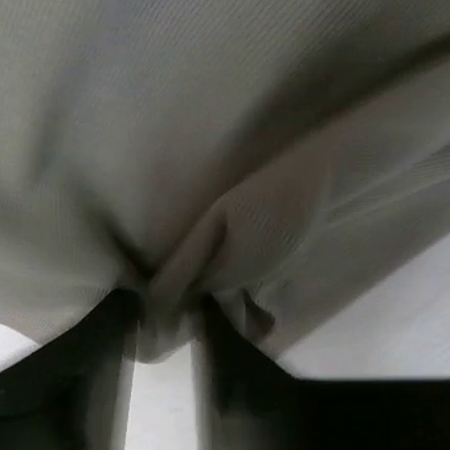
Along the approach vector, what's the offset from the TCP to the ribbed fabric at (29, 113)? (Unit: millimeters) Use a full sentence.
The approach-axis offset between the TCP and the ribbed fabric at (29, 113) is 21 millimeters.

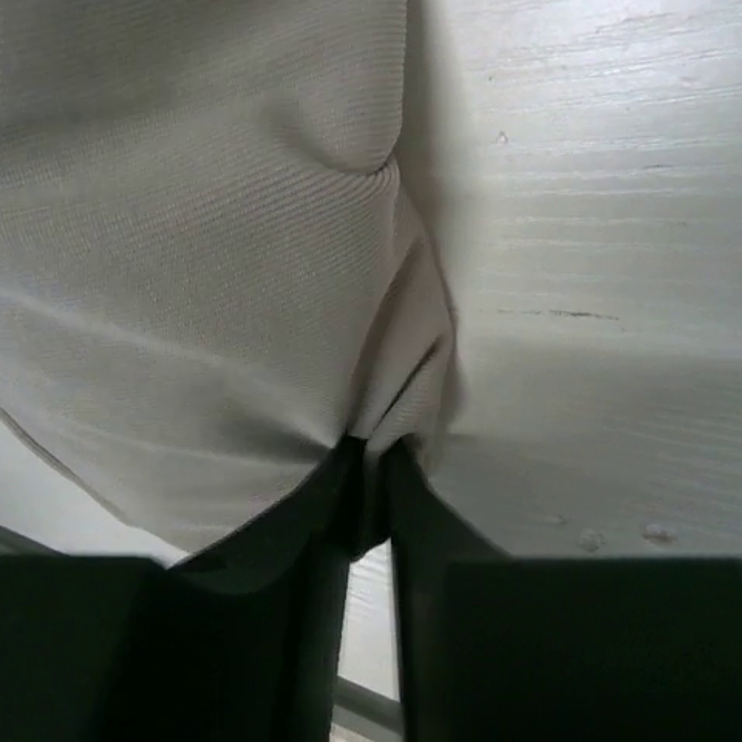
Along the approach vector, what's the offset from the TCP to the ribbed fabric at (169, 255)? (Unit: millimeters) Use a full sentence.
The approach-axis offset between the TCP and the ribbed fabric at (169, 255) is 9 millimeters.

